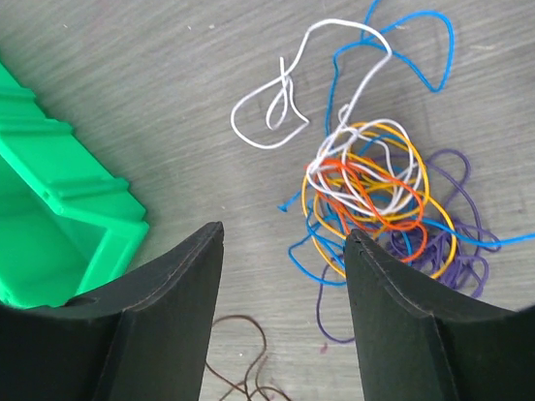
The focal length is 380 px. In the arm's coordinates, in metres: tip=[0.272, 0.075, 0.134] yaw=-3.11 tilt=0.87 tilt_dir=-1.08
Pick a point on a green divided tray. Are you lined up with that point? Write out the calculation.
Green divided tray: at (62, 228)
Where the gripper would land if lowered straight down: (357, 202)
Error right in the image ~ -0.324 m
Error up in the image ~ -0.054 m
Image right, in the arm's axes = (cos(yaw), sin(yaw)) = (cos(-3.11), sin(-3.11)) = (-1.000, -0.032)
Image up, in the arm's axes = (-sin(yaw), cos(yaw)) = (0.032, -1.000)
Move = error right * image right + error up * image up = -0.324 * (-1.000, -0.032) + (-0.054) * (0.032, -1.000) = (0.322, 0.064) m
Target = tip + move = (0.272, 0.075) + (0.322, 0.064) = (0.594, 0.139) m
Distance to move = sqrt(0.322**2 + 0.064**2) = 0.328 m
Lined up (within 0.02 m)? 0.328 >= 0.02, so no
